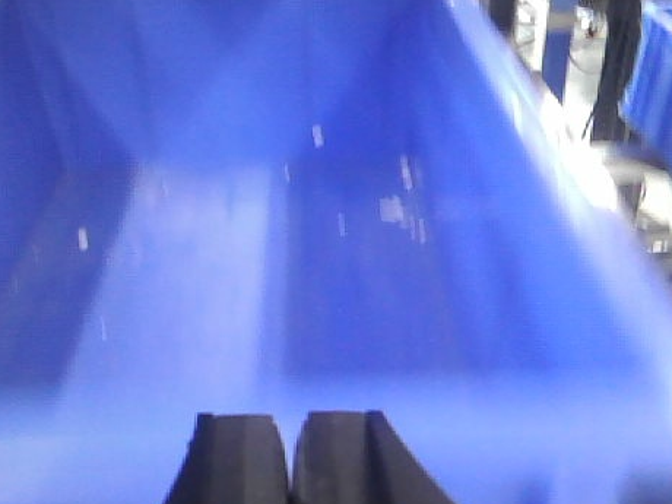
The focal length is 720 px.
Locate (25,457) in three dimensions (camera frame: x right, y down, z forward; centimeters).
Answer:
(-8.1, 5.4, 18.3)

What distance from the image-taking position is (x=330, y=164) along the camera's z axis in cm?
64.6

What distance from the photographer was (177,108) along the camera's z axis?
0.616m

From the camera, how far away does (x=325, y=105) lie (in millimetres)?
624

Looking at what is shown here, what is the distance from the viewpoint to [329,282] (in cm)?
50.9

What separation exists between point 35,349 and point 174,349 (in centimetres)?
9.0

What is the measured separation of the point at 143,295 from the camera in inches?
19.58

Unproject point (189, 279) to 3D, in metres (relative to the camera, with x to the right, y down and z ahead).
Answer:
(-0.105, 0.020, 0.513)

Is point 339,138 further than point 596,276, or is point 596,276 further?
point 339,138

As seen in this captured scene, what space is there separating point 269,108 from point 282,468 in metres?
0.552

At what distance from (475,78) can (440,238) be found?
0.150 meters

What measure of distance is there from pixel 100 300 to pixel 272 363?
0.456ft

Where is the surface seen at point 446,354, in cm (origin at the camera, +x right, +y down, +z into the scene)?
(6.8, 6.3, 44.8)

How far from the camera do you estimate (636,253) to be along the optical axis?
25.6cm

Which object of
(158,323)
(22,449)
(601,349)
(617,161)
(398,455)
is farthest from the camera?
(617,161)

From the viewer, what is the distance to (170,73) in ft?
1.970

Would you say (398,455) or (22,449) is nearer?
(398,455)

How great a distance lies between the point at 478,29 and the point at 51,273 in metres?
0.336

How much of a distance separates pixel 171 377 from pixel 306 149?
0.909ft

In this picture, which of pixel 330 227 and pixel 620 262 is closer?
pixel 620 262

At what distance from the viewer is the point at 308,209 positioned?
0.588 meters

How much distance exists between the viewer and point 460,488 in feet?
0.696

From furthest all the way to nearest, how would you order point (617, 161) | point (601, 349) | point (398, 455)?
1. point (617, 161)
2. point (601, 349)
3. point (398, 455)
